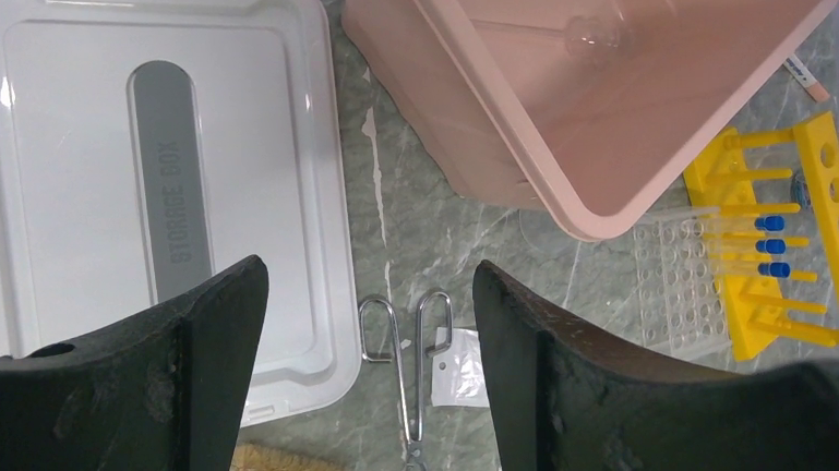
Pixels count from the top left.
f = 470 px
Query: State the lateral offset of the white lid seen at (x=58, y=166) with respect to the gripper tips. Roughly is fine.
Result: 18 cm left
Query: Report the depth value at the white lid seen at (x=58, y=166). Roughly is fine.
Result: ~26 cm
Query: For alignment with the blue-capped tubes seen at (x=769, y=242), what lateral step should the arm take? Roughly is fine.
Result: 32 cm right
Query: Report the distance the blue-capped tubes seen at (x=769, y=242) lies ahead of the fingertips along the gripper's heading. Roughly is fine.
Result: ~15 cm
